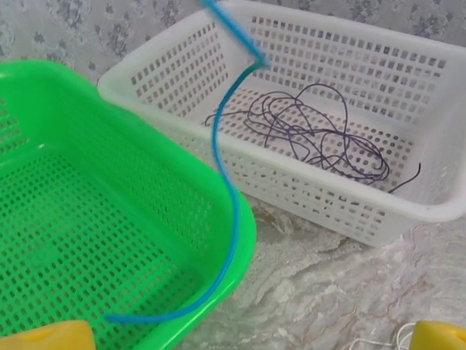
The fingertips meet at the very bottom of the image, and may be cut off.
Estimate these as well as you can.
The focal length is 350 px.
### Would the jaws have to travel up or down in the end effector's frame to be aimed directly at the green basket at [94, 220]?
Down.

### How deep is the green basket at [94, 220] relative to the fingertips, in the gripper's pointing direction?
10 in.

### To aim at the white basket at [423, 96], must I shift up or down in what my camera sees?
Up.

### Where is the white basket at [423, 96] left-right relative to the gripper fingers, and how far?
8 in right.

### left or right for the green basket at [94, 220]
Left.

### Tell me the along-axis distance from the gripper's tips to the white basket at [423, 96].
15 in.

